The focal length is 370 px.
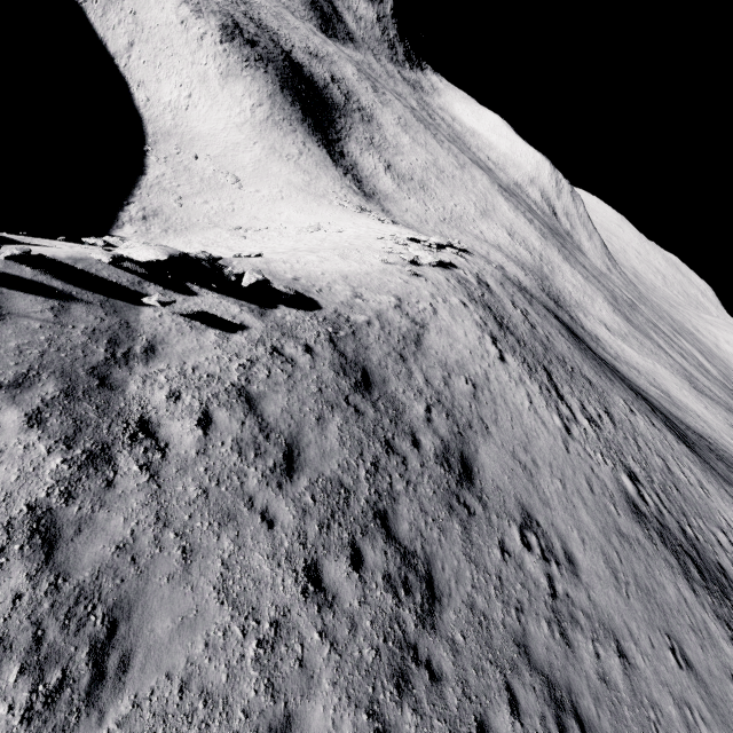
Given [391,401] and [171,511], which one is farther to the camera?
[391,401]

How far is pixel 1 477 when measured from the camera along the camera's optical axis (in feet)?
17.1

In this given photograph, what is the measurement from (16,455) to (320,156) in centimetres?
7288

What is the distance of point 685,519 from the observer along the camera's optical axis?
1861 cm

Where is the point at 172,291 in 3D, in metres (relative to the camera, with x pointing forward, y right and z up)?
(10.68, -5.66, 2.19)

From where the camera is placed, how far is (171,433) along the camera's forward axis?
6.99 m

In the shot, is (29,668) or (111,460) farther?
(111,460)

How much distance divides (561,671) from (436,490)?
463 cm

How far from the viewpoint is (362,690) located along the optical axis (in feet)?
19.3

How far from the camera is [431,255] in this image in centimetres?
2561

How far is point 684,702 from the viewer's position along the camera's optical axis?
981cm

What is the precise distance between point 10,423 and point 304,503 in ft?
16.4

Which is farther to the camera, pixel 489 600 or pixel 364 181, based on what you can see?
pixel 364 181

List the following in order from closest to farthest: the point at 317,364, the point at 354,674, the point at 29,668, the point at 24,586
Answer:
1. the point at 29,668
2. the point at 24,586
3. the point at 354,674
4. the point at 317,364

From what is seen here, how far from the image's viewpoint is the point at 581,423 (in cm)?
1934

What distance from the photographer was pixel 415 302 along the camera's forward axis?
1844 centimetres

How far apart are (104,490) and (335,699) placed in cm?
480

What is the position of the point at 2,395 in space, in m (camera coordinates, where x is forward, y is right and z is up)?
(5.95, -5.90, -0.47)

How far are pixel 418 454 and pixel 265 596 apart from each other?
5.60 metres

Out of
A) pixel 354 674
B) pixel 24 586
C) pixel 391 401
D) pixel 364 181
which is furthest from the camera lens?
pixel 364 181

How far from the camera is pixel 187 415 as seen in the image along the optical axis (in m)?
7.45

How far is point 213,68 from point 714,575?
84.6 meters

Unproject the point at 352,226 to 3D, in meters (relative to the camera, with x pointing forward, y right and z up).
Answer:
(43.09, -1.68, 16.50)
